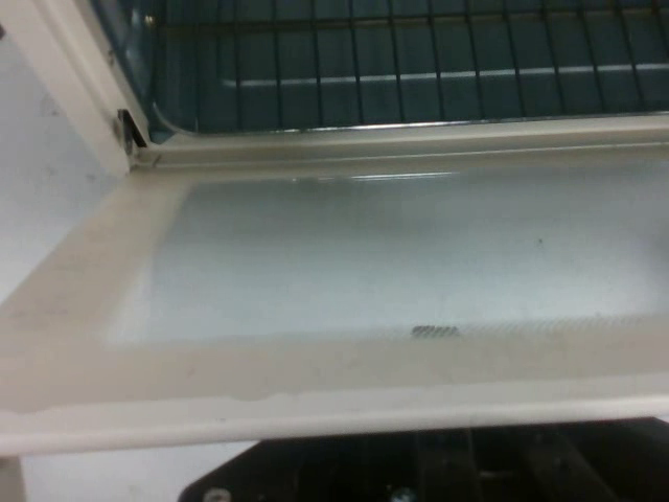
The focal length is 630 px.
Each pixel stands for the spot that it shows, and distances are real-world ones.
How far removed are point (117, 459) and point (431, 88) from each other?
284mm

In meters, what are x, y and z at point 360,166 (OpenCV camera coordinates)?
(0.014, -0.046, 0.350)

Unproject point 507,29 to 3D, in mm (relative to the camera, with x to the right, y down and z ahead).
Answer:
(110, -141, 407)

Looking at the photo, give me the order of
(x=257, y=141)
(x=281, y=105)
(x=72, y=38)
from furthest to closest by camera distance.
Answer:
(x=281, y=105)
(x=257, y=141)
(x=72, y=38)

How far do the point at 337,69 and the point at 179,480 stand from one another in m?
0.26

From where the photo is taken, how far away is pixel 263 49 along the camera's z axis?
39.9cm

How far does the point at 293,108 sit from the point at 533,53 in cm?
15.6

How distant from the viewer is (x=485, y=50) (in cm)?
40.3

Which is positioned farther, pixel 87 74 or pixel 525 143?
pixel 525 143

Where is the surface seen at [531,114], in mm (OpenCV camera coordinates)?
(120, -83, 390)

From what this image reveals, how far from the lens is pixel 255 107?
38.6 cm

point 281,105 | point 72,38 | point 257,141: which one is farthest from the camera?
point 281,105

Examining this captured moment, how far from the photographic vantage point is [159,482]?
0.35 metres

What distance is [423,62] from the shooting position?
0.40 m

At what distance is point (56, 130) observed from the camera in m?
0.41

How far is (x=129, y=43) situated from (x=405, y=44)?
17.3 cm

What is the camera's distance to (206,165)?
13.88 inches

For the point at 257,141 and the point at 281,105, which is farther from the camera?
the point at 281,105

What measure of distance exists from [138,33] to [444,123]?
16.6 centimetres

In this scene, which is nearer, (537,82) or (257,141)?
(257,141)

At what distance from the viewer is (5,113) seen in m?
0.42

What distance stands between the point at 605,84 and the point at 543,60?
4.1 centimetres

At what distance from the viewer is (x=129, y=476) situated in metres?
0.35
